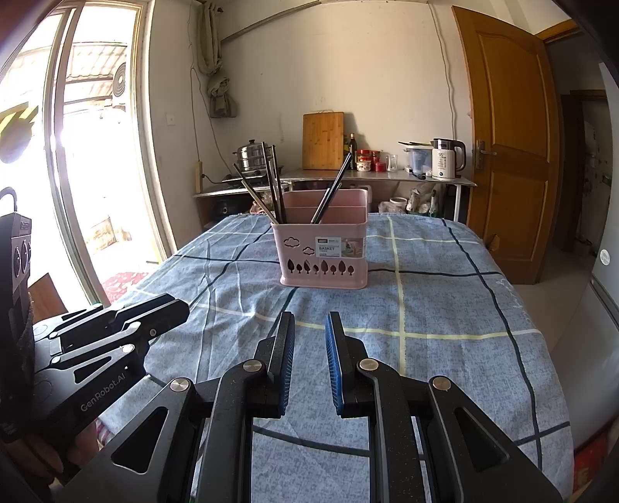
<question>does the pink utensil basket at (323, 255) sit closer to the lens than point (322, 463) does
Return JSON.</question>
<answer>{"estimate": false}</answer>
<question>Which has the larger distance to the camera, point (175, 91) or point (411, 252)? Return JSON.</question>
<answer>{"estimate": "point (175, 91)"}</answer>
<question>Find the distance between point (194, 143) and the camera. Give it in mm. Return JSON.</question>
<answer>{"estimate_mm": 1455}</answer>
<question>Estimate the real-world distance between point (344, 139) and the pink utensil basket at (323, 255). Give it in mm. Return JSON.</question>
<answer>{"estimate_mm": 1471}</answer>
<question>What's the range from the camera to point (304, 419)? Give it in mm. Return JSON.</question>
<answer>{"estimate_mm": 192}</answer>
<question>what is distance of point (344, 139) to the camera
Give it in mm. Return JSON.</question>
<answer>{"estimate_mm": 1542}</answer>
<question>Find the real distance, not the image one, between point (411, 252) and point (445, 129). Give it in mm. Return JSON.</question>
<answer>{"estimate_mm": 1476}</answer>
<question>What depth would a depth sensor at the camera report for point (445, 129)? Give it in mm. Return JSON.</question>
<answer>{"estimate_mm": 1312}</answer>
